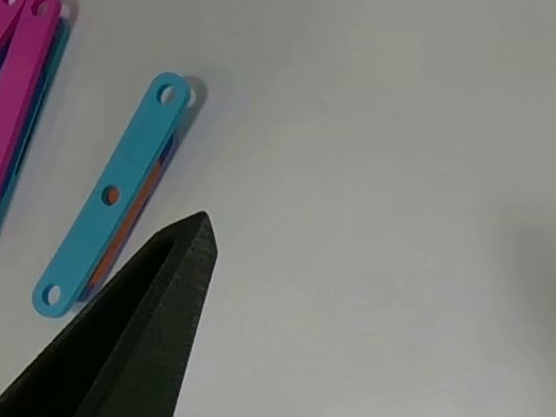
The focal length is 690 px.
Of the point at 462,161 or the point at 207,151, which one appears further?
the point at 207,151

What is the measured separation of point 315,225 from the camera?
284 mm

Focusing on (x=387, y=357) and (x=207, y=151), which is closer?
(x=387, y=357)

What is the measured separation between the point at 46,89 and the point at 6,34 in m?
0.033

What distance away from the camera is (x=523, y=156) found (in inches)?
9.84

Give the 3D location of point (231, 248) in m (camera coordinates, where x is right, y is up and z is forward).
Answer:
(-0.018, -0.017, 0.299)

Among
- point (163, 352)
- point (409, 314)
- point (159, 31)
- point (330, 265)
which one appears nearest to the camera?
point (163, 352)

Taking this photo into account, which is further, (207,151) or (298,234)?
(207,151)

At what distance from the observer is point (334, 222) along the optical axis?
28.0 cm

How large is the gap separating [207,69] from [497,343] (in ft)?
0.584

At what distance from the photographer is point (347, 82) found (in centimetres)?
29.2

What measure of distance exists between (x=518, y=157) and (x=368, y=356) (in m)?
0.095

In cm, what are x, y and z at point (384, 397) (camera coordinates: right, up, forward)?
(4.0, -7.1, 25.3)

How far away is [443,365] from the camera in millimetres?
245

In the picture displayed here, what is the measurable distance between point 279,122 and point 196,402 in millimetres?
122

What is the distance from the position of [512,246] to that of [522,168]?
0.030m

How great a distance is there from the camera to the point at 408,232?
0.867 ft

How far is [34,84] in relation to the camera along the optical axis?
0.358 meters

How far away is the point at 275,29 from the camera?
315 mm

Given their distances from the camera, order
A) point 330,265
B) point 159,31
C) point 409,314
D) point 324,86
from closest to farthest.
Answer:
point 409,314, point 330,265, point 324,86, point 159,31

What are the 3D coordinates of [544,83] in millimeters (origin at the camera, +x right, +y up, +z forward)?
(101, 49, 253)

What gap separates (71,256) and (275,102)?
111 millimetres

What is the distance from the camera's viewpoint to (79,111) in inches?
13.97
